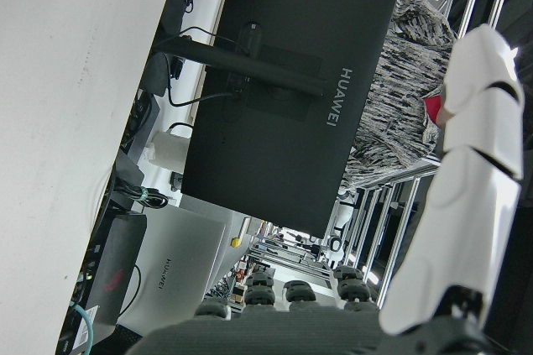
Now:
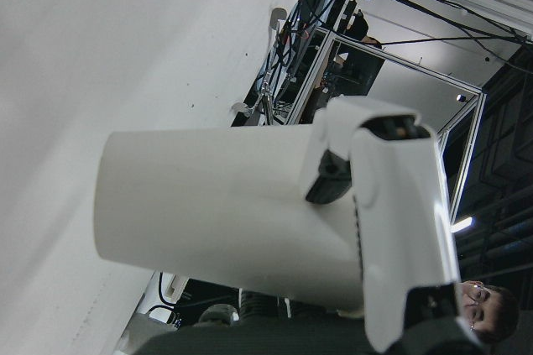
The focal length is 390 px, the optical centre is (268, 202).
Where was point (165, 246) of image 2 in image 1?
out of view
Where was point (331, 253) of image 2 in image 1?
out of view
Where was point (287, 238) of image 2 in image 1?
out of view
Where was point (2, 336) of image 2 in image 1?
[5, 37]
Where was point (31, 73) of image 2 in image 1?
out of view
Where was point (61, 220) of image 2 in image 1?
out of view
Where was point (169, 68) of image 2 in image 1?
out of view
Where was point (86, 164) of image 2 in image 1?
out of view
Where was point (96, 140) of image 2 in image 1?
out of view
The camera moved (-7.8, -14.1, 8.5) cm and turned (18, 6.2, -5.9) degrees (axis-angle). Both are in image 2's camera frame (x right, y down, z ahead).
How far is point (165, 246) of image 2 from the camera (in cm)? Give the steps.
Match in image 1: out of view, so can't triangulate
Depth by eye ~ 14.8 cm
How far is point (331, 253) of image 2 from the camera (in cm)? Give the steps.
Match in image 1: out of view, so can't triangulate
Depth by eye ~ 13.8 cm
